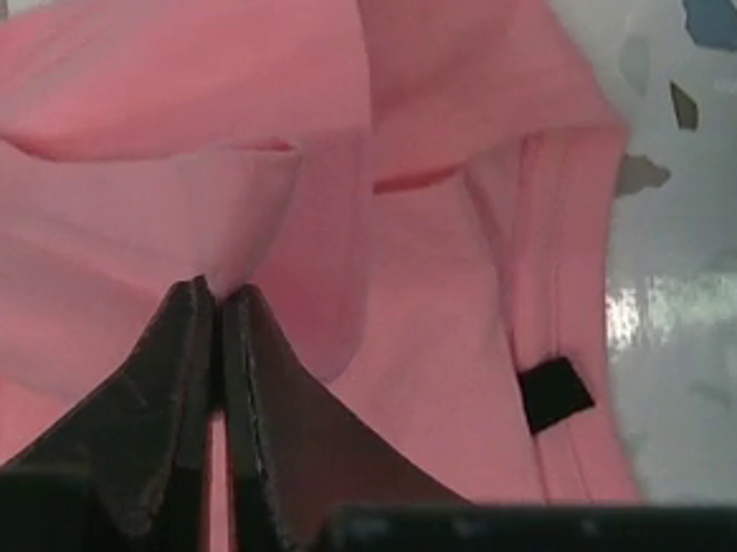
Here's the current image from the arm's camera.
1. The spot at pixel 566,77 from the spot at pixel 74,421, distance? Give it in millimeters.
184 mm
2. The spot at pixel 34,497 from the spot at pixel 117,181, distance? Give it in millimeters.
204 mm
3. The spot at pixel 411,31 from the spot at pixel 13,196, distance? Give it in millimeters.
106 mm
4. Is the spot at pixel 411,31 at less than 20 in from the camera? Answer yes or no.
Yes
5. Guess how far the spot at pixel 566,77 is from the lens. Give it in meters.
0.247 m
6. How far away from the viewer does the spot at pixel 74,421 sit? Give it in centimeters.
9.1 cm
